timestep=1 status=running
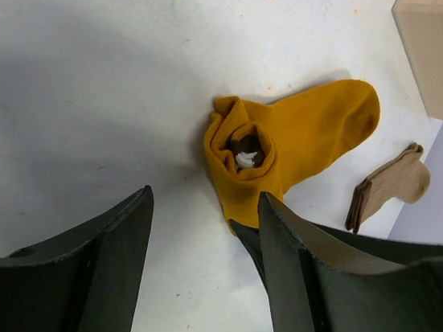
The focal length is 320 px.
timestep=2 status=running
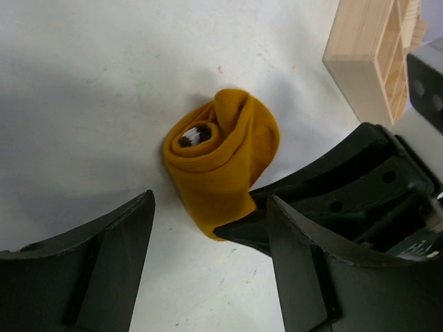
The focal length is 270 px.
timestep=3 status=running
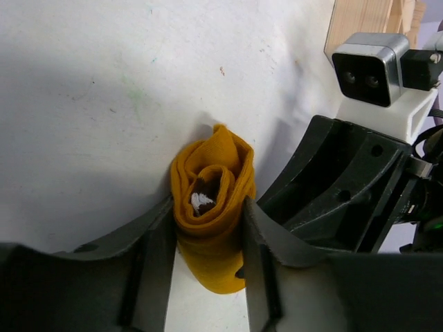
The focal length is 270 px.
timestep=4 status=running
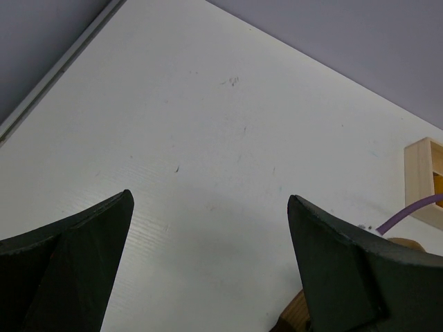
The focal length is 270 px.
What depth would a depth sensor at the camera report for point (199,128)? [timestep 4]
It's about 451 millimeters away.
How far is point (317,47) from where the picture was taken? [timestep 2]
Close to 288 millimeters.
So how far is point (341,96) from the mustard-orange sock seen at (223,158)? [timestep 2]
Roughly 303 millimeters in a straight line.
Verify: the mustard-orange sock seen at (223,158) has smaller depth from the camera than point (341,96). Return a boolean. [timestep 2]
true
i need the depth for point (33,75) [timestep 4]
429 millimeters.
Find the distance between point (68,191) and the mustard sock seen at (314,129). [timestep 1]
About 185 millimeters, straight-line.
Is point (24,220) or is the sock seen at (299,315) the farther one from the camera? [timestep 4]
The sock seen at (299,315) is farther.
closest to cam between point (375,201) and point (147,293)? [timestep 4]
Point (147,293), by the look of it.
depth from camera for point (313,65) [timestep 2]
292 millimeters, roughly.
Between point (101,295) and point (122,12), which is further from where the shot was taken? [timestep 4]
My answer is point (122,12).
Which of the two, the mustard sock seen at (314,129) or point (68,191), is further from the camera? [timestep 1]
I think the mustard sock seen at (314,129).
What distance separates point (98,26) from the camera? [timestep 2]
It's about 120 millimeters away.
